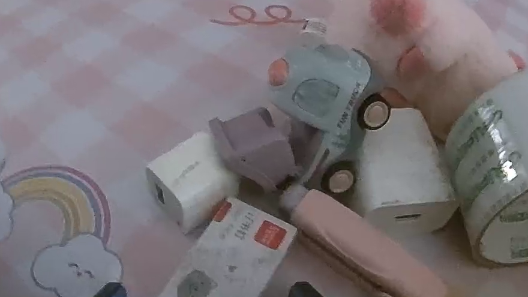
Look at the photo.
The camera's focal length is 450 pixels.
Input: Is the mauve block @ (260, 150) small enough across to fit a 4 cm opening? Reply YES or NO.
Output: YES
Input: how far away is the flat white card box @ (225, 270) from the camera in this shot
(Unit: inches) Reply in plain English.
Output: The distance between the lens and the flat white card box @ (225, 270) is 6.4 in.
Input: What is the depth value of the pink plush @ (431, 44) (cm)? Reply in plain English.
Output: Measured from the camera, the pink plush @ (431, 44) is 16.6 cm away.
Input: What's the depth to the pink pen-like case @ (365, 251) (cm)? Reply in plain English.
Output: From the viewpoint of this photo, the pink pen-like case @ (365, 251) is 15.7 cm away.
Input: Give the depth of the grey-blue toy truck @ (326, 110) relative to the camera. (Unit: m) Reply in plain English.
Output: The distance from the camera to the grey-blue toy truck @ (326, 110) is 0.158 m.
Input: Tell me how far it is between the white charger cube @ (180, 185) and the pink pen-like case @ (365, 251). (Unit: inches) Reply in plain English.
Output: The vector from the white charger cube @ (180, 185) to the pink pen-like case @ (365, 251) has a length of 2.9 in.
